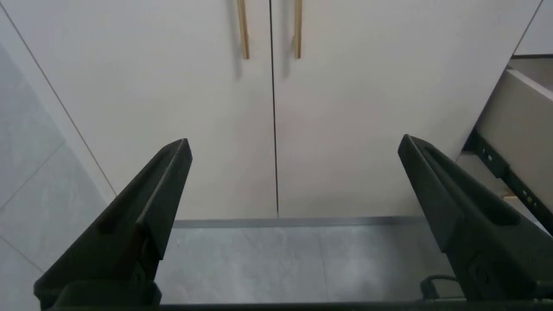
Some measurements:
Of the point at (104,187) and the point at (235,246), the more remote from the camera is the point at (235,246).
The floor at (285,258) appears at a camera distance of 0.728 meters.
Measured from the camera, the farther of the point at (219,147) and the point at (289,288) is the point at (289,288).
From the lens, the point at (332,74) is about 0.428 meters away.
